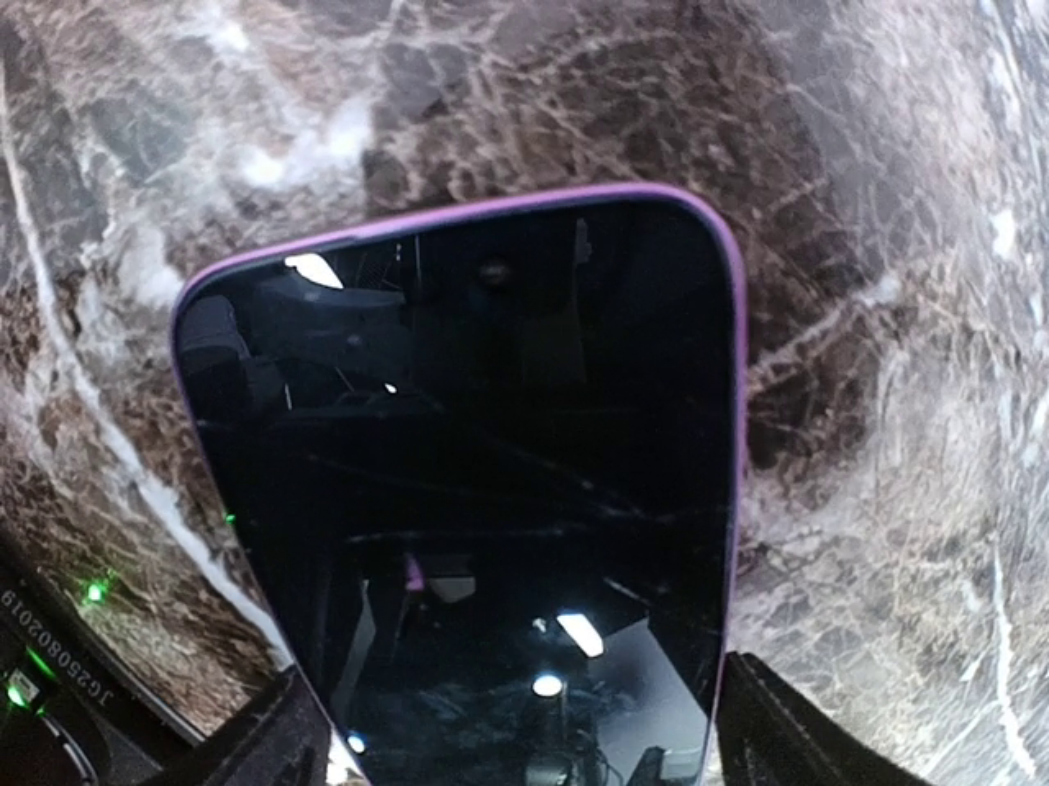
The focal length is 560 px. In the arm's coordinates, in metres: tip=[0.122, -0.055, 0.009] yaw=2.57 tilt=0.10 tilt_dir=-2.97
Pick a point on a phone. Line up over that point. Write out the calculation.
Phone: pixel (467, 410)
Spot straight below the gripper: (524, 693)
Error right in the image ≈ -0.006 m
Error up in the image ≈ 0.056 m
Image right, in the arm's axes = (cos(yaw), sin(yaw)) = (cos(2.57), sin(2.57)) = (-0.841, 0.541)
Image up, in the arm's axes = (-sin(yaw), cos(yaw)) = (-0.541, -0.841)
Move = error right · image right + error up · image up = -0.006 · (-0.841, 0.541) + 0.056 · (-0.541, -0.841) = (-0.025, -0.050) m
New position = tip + move = (0.122, -0.055) + (-0.025, -0.050) = (0.097, -0.105) m
Length of the move = √((-0.025)² + (-0.050)²) = 0.056 m
Lined up before the move (within 0.02 m)? 0.056 ≥ 0.02, so no
